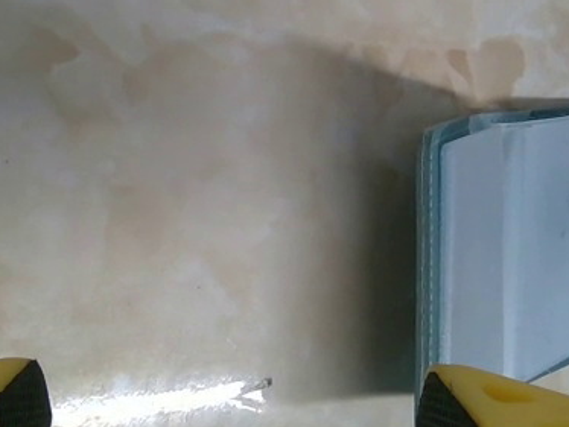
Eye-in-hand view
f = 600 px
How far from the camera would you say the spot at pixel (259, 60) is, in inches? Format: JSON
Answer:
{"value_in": 6.3}
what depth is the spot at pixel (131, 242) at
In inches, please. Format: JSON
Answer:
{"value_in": 5.8}
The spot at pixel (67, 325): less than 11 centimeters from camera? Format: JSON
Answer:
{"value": false}
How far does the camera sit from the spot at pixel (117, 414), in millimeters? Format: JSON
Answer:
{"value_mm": 153}
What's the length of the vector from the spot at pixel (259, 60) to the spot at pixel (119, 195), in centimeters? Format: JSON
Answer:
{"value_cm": 5.2}
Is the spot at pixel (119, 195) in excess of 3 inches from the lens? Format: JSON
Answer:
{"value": true}
